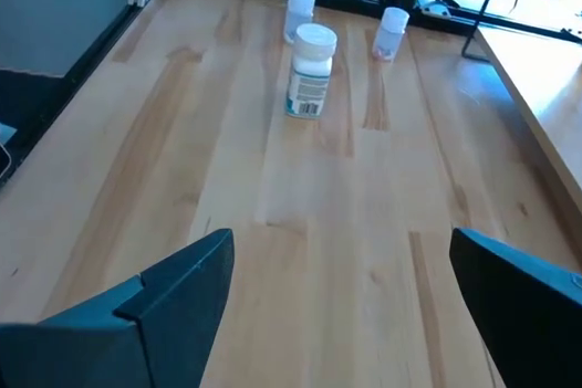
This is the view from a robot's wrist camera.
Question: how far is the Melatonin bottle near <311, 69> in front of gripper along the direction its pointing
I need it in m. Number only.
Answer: 0.263

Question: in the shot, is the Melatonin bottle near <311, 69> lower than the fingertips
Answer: no

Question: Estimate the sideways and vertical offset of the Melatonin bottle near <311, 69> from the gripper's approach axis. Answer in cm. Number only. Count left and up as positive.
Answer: +1.9, +4.2

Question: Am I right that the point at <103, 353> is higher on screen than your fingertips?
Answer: no

